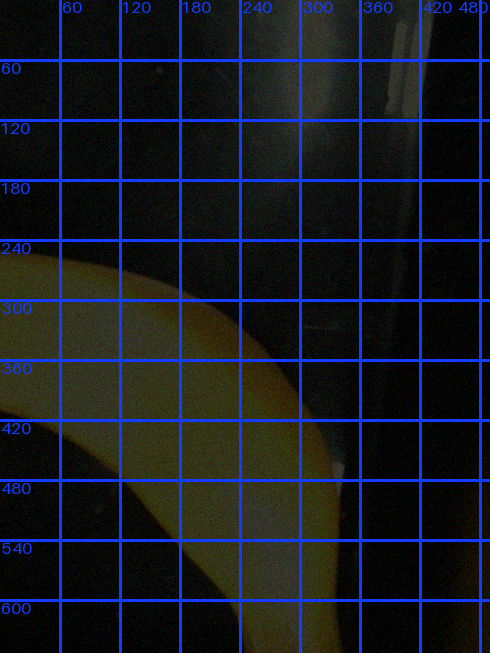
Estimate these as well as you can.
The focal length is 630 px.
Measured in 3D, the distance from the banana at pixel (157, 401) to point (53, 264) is 1.3 in.
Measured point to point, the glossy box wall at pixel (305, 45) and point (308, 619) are 5.0 in apart.
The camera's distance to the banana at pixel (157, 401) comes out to 4.6 in.
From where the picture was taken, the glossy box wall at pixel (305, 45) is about 6.0 in away.
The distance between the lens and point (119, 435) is 4.6 in.
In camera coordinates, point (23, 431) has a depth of 6.1 in.
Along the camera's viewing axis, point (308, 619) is 4.6 in out.
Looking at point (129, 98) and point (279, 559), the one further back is point (129, 98).
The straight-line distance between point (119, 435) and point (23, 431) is 2.0 in.
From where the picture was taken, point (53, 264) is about 4.7 in away.
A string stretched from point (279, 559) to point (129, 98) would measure 4.4 in.
